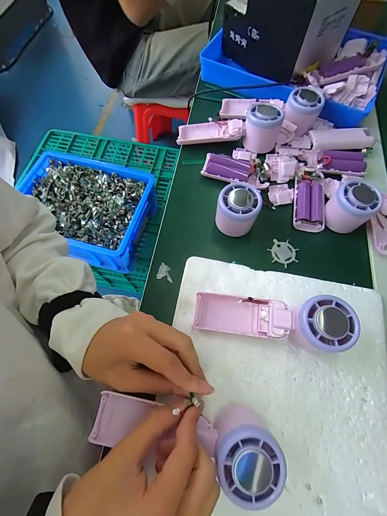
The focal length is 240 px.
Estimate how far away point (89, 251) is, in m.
0.642
